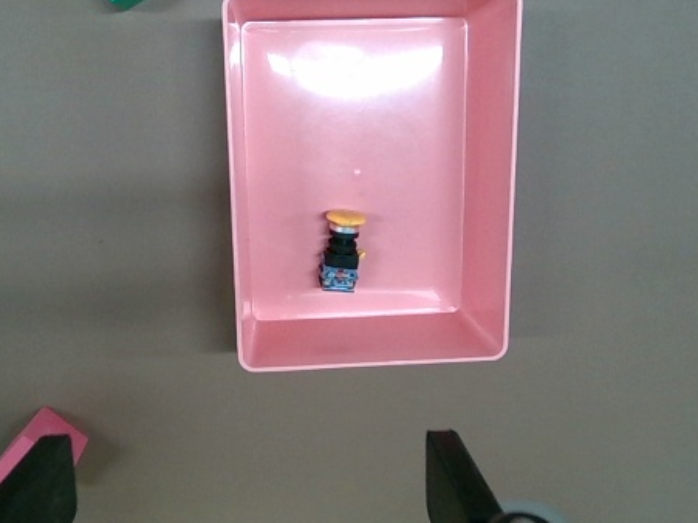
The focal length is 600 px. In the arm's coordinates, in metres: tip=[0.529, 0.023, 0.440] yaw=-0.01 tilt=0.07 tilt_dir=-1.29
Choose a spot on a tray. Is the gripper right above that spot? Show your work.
Tray: pixel (491, 158)
Going straight down, the gripper lands at: (265, 202)
Error right in the picture ≈ 0.206 m
Error up in the picture ≈ 0.046 m
Picture right, in the arm's axes = (cos(yaw), sin(yaw)) = (cos(-0.01), sin(-0.01)) = (1.000, -0.010)
Picture up, in the arm's axes = (-sin(yaw), cos(yaw)) = (0.010, 1.000)
Move = error right × picture right + error up × picture up = 0.206 × (1.000, -0.010) + 0.046 × (0.010, 1.000) = (0.206, 0.044) m
New position = tip + move = (0.529, 0.023) + (0.206, 0.044) = (0.735, 0.067) m
Distance to move = √(0.206² + 0.044²) = 0.211 m
Lined up (within 0.02 m)? 0.211 ≥ 0.02, so no
